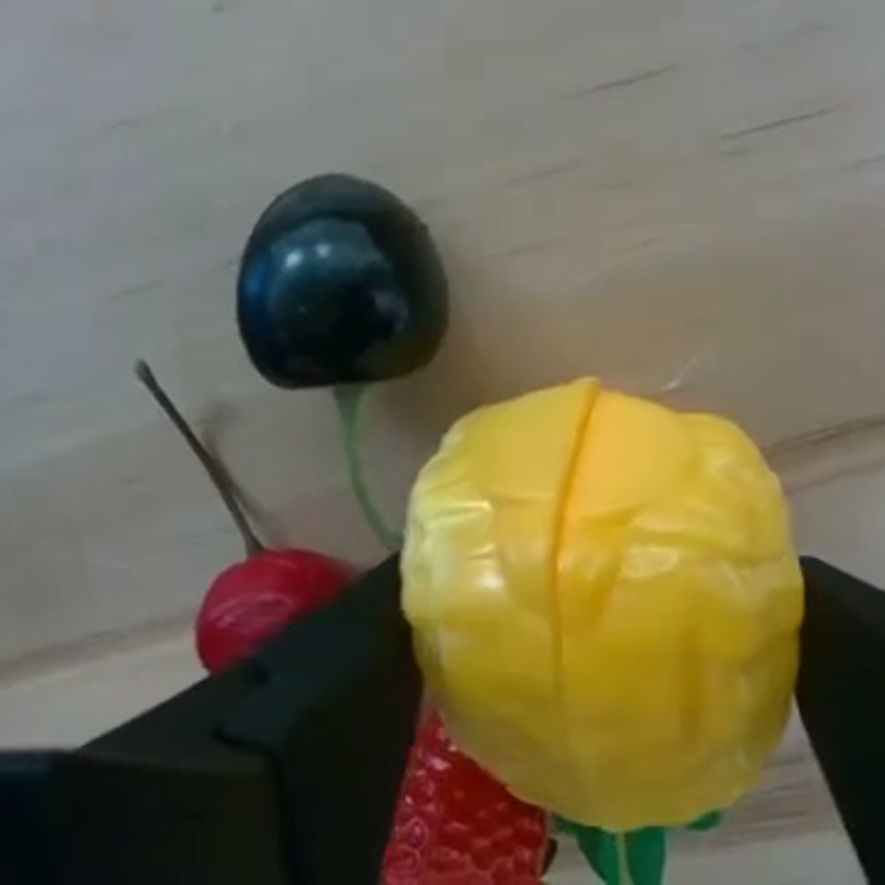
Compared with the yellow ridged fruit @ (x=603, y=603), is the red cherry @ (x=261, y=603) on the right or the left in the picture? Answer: left
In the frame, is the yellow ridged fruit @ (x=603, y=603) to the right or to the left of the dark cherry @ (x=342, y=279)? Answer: right
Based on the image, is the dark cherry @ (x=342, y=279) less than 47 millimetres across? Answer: yes
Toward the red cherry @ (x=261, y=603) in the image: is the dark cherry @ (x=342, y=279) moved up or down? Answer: down
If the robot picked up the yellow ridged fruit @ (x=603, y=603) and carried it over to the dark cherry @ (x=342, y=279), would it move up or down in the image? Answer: up
